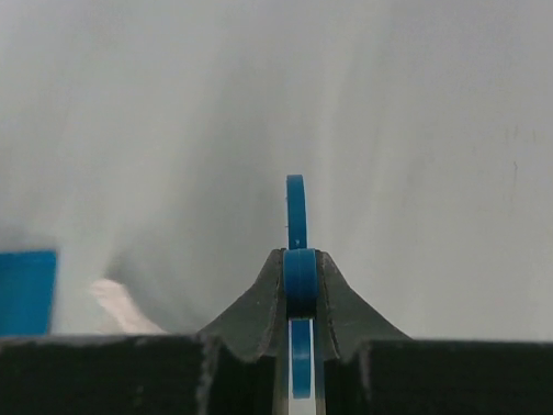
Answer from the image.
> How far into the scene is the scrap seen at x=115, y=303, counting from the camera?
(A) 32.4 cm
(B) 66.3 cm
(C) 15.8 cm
(A)
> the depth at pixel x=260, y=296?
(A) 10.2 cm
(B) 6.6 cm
(A)
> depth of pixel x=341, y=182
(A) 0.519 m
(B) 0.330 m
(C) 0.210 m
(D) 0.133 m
(B)
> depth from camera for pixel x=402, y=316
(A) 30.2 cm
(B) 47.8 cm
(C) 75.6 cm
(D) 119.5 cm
(A)
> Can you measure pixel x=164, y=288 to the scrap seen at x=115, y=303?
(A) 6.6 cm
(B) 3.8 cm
(B)
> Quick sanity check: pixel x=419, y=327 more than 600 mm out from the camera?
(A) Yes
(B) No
(B)
